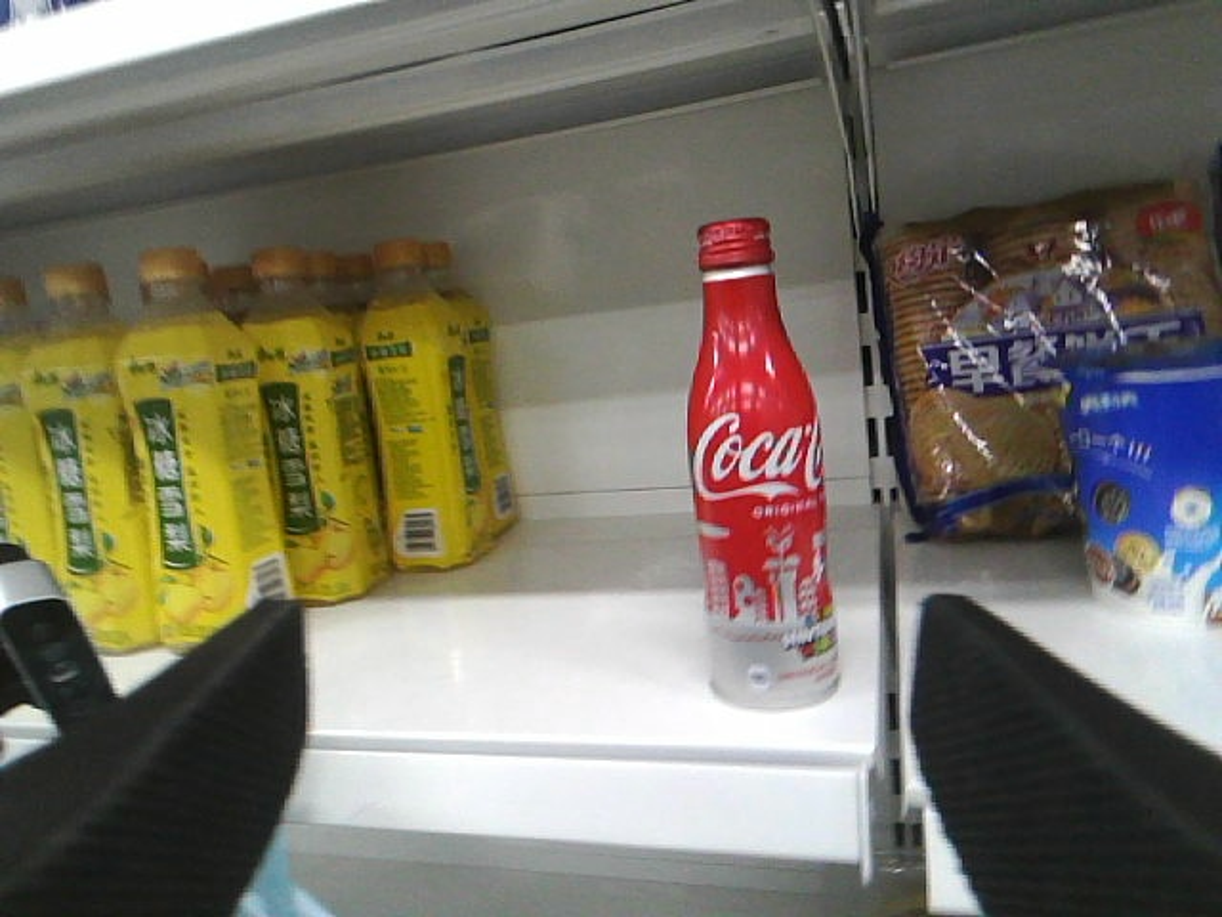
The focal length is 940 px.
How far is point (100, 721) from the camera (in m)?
0.09
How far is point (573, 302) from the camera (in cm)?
69.1
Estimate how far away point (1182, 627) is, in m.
0.39
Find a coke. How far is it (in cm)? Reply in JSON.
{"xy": [753, 411], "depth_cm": 34.9}
